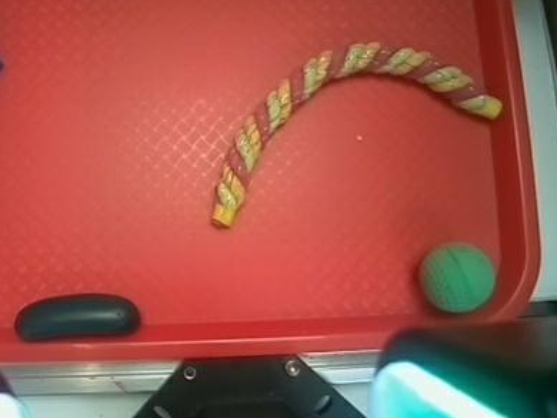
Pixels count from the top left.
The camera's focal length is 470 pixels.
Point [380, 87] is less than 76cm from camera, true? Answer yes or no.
yes
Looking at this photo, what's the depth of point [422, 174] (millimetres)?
340
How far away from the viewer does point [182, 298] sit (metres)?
0.304
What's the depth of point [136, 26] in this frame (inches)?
12.7
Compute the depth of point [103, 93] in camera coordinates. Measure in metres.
0.313
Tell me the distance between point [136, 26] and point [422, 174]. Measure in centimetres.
22.4
